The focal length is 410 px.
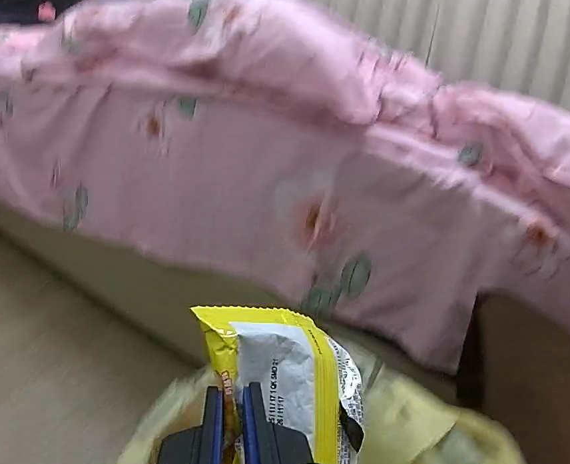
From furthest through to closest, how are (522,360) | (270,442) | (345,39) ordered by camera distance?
(345,39), (522,360), (270,442)

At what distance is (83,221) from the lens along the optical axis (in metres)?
0.806

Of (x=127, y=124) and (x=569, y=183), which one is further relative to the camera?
(x=127, y=124)

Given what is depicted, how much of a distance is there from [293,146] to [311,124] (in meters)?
0.041

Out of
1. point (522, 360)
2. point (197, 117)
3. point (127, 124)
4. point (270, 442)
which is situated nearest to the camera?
point (270, 442)

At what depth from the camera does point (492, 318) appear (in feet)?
1.134

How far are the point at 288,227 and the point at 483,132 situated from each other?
31.2 cm

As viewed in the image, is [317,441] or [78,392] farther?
[78,392]

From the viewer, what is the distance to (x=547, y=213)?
456 mm

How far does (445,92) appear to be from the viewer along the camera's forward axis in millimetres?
555

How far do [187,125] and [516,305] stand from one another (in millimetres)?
516

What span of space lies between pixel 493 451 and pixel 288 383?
195 millimetres

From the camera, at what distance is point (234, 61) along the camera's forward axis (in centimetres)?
53.1

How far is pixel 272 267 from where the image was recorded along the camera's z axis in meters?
0.632

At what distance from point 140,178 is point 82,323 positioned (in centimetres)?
42.4

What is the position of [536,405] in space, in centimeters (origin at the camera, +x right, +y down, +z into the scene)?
(19.0, 11.5, 24.0)

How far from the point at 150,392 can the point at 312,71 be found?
0.666 meters

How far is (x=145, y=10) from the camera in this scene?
61.1 cm

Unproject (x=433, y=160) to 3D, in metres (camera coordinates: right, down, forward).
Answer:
(0.195, -0.098, 0.507)

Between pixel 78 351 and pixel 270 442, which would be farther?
pixel 78 351

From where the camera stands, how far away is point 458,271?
49.9 cm

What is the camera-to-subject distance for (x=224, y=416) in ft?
0.361

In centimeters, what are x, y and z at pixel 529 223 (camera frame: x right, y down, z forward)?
(30.6, -2.3, 44.6)
